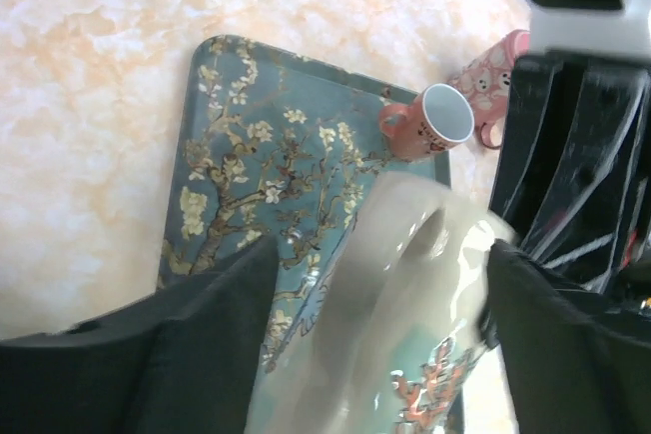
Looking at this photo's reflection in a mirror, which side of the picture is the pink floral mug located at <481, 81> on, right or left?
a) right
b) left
b
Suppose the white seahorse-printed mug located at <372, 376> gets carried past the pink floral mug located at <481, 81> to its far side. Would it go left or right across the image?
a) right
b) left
a
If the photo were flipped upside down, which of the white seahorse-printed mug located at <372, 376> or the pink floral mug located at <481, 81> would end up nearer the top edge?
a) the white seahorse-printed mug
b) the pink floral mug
a
